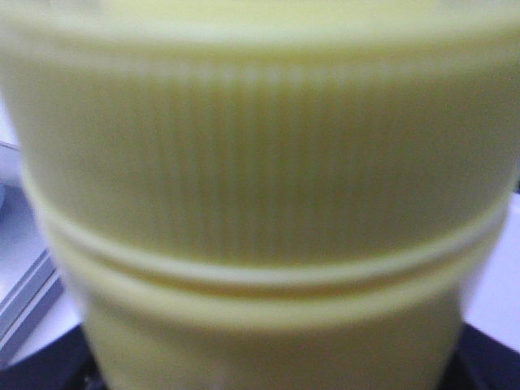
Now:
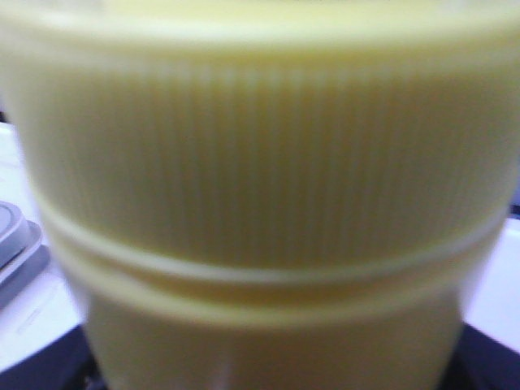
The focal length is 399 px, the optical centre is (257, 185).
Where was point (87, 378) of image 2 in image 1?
on the gripper
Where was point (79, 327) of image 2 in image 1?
on the gripper
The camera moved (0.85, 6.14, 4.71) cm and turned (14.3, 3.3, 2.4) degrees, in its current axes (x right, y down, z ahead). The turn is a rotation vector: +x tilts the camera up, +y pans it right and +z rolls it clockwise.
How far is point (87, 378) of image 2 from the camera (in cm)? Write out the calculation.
In image 1: it moves with the camera, so can't triangulate
Depth ≈ 5.7 cm
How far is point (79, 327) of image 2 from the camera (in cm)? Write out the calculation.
In image 1: it moves with the camera, so can't triangulate
Depth ≈ 7.8 cm
